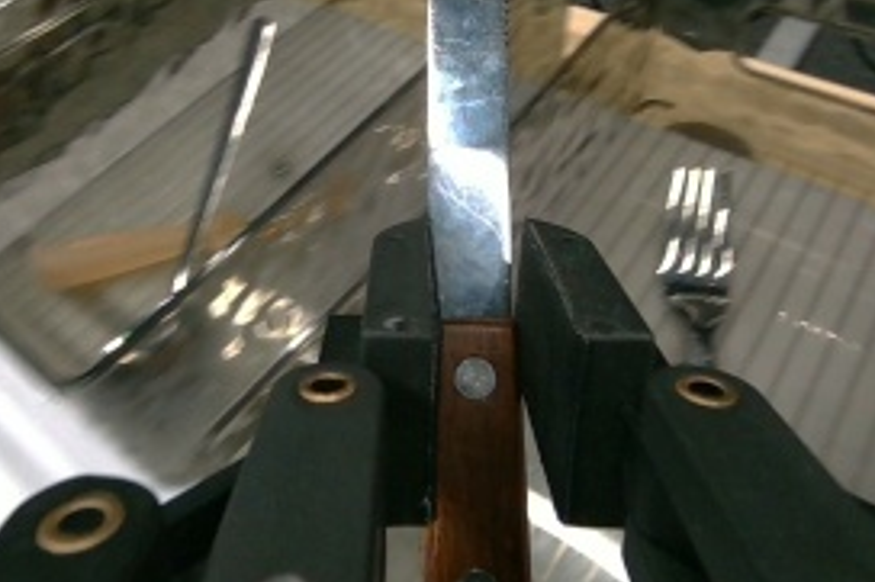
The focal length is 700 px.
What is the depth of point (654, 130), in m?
0.31
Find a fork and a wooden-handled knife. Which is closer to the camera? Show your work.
Fork: pixel (696, 265), depth ≈ 26.3 cm
Wooden-handled knife: pixel (477, 528), depth ≈ 7.8 cm
Comparison: 7.8 < 26.3
Answer: wooden-handled knife
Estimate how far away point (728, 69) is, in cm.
29.3
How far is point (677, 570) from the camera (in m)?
0.06
